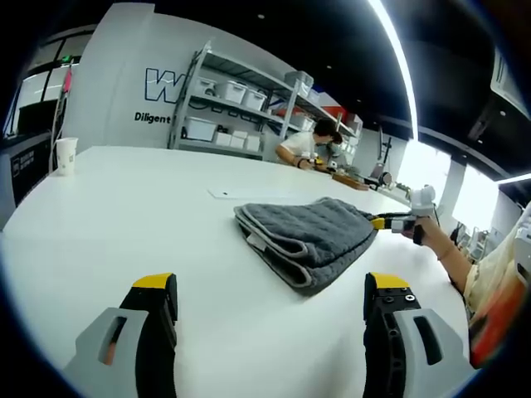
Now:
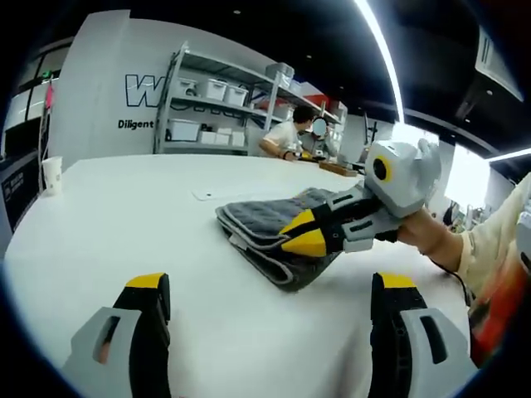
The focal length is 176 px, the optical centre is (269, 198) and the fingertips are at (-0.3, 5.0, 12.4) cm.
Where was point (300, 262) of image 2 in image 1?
[318, 266]
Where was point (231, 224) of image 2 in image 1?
[250, 224]
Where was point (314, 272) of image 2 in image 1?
[331, 276]
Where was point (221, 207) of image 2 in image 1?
[239, 207]
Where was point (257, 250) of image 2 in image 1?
[277, 252]
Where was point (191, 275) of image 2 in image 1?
[204, 272]
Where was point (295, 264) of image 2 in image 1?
[314, 268]
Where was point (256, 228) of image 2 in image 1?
[276, 230]
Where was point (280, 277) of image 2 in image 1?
[298, 280]
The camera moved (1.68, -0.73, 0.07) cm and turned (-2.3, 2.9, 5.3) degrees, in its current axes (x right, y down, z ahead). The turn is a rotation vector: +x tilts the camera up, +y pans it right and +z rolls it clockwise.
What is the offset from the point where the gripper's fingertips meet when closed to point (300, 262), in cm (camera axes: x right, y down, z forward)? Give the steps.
Same point in image 1: (318, 266)
Lens distortion: too large to triangulate
Depth ≈ 19.6 cm
Right of the camera ≈ 3.7 cm
Down from the camera ≈ 7.6 cm
Offset = (right, down, depth) - fingertips = (3.7, 7.6, 19.6) - (-0.3, 5.0, 12.4) = (4.0, 2.6, 7.2) cm
Would the fingertips close on that exact spot? no
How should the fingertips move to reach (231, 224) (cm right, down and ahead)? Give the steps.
Same point in image 1: (250, 224)
Lens distortion: too large to triangulate
Depth ≈ 24.0 cm
Right of the camera = (x - centre x) × depth / focal length = (231 - 269) × 24.0 / 176 = -5.2 cm
Down from the camera = (y - centre y) × depth / focal length = (224 - 198) × 24.0 / 176 = 3.5 cm
Offset = (right, down, depth) - fingertips = (-5.2, 3.5, 24.0) - (-0.3, 5.0, 12.4) = (-4.9, -1.5, 11.6) cm
Would the fingertips close on that exact spot? no
